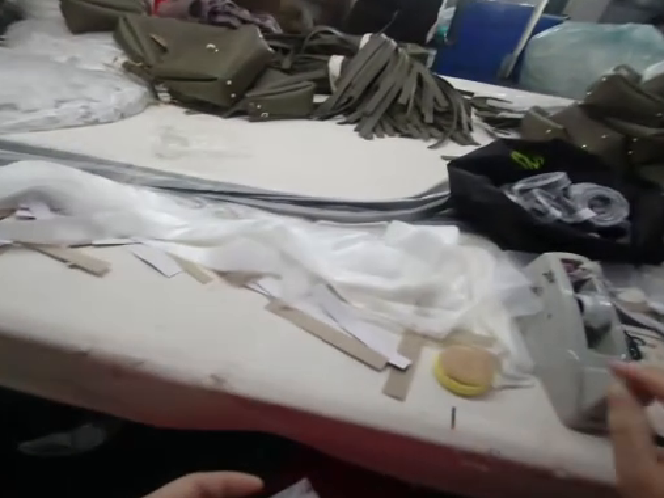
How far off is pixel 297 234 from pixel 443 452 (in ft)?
1.081

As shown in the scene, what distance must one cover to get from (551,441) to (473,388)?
0.274ft

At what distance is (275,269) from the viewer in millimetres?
498

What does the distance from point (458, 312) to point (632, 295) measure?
30.1cm

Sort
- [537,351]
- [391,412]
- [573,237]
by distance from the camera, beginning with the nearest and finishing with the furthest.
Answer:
[391,412] → [537,351] → [573,237]

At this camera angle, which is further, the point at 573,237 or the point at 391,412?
the point at 573,237

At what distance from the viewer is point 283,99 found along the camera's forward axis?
2.812 ft

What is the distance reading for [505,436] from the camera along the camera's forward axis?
1.298ft

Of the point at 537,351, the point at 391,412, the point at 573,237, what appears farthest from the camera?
the point at 573,237

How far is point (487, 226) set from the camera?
605 mm

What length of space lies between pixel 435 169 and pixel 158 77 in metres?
0.664

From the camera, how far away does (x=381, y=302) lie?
0.481 metres

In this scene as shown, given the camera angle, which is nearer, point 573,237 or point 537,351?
point 537,351

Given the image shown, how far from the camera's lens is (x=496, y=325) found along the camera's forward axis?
1.538 ft

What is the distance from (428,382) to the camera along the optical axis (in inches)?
16.70

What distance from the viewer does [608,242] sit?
59.3 cm

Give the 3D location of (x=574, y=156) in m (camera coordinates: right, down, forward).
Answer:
(0.469, -0.238, 0.742)

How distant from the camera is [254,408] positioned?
421 millimetres

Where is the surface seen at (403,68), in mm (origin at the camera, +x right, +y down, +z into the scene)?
(183, -609, 965)

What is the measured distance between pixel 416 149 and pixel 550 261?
0.531m

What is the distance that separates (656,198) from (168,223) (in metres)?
0.814

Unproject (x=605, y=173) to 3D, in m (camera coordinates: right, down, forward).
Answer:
(0.531, -0.194, 0.749)
